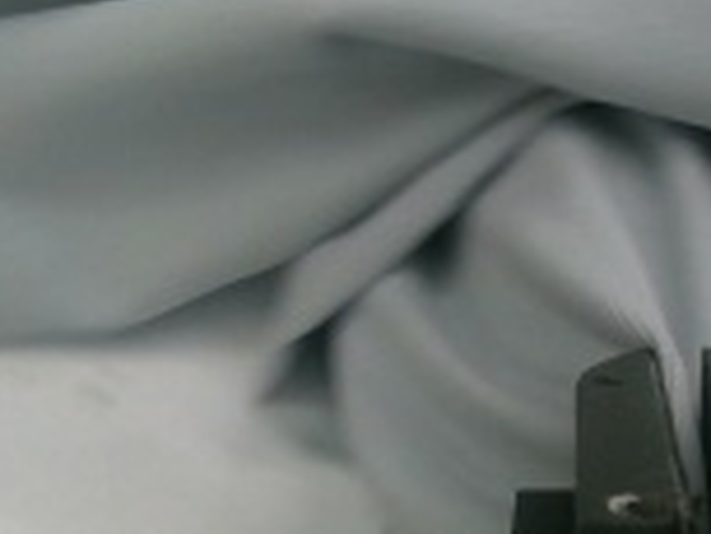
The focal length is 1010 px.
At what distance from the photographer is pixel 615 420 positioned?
0.290ft

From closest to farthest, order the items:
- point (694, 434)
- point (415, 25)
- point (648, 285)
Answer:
1. point (694, 434)
2. point (648, 285)
3. point (415, 25)

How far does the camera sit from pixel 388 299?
6.50 inches

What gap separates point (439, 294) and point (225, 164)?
0.044 m

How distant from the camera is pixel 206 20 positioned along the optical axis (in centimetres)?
17.4

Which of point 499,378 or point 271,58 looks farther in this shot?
point 271,58

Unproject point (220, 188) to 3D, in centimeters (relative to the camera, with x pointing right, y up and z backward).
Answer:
(-2.2, 1.3, -18.4)

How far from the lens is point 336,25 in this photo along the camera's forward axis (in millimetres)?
161

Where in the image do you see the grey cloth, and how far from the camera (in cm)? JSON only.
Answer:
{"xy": [652, 123], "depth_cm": 15.7}

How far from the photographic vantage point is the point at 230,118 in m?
0.178

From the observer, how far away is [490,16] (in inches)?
5.82

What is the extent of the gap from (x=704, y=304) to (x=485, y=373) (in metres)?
0.032

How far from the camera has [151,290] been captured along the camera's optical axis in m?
0.183

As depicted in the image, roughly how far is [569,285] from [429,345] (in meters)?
0.027

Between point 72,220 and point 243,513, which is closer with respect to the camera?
point 243,513

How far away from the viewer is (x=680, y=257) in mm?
139

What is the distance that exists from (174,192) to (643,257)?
0.085 meters

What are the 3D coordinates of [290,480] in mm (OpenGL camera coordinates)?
(-9, -31, -148)
